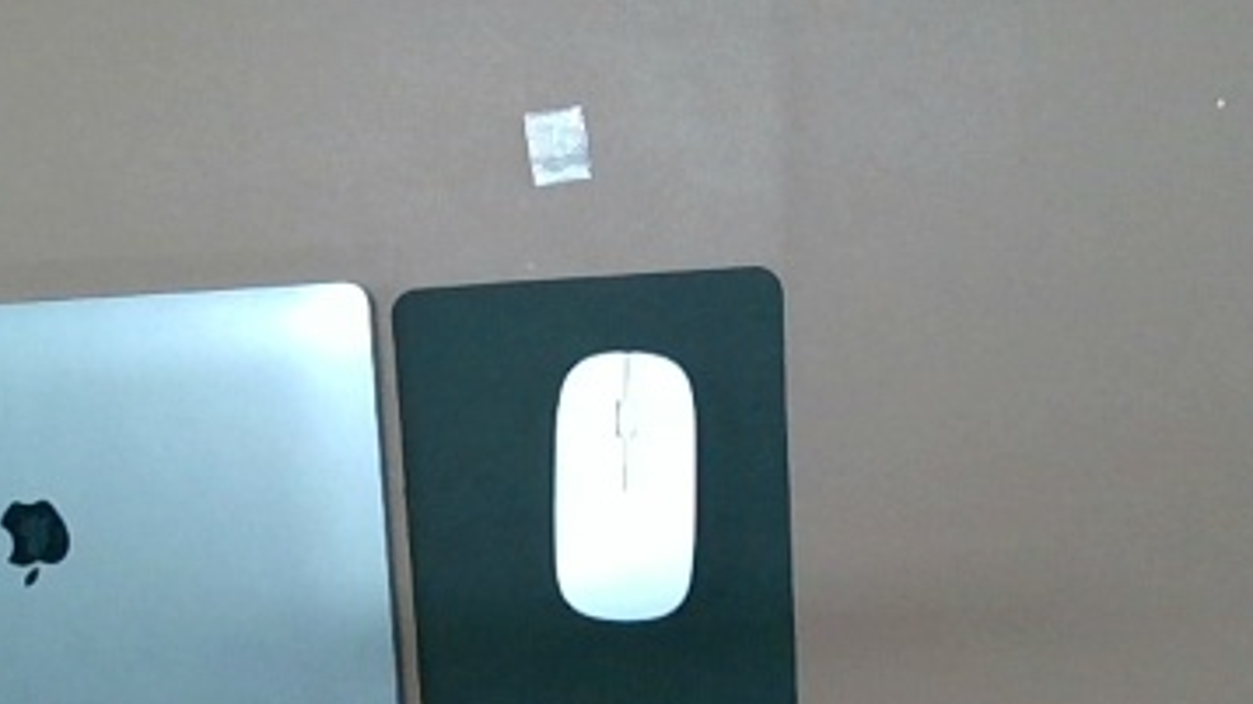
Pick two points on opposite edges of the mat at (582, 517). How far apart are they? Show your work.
True size ≈ 16.1 cm
Edges: (407, 525), (789, 509)
Size in the image = √((789 - 407)² + (525 - 509)²) = 382 px
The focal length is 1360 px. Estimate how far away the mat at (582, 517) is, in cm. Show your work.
Depth = focal length × true size / size in the image = 1360 × 16.1 / 382 = 57.3 cm
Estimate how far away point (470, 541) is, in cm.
58.2
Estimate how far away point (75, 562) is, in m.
0.59
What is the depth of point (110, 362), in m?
0.57
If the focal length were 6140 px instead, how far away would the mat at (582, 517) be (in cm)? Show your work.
Depth = focal length × true size / size in the image = 6140 × 16.1 / 382 = 258.8 cm
